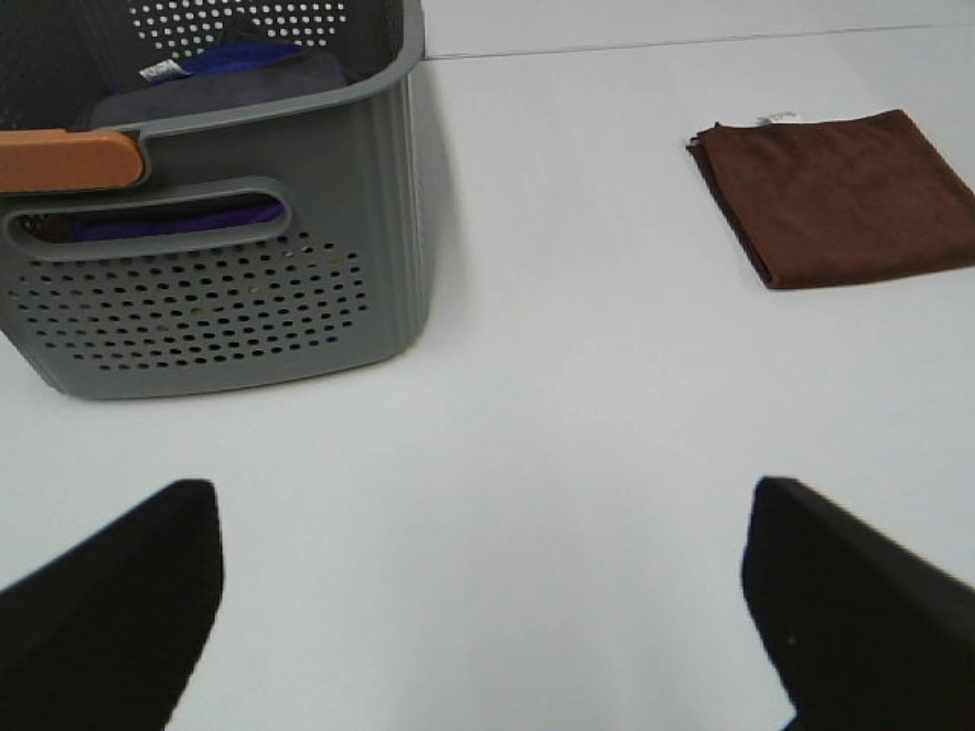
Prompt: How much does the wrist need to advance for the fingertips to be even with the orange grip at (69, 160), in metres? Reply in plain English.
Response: The remaining forward travel before the fingers are even with the orange grip at (69, 160) is 0.191 metres.

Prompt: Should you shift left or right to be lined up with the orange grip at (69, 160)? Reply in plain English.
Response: From the hand's current position, the orange grip at (69, 160) is to the left.

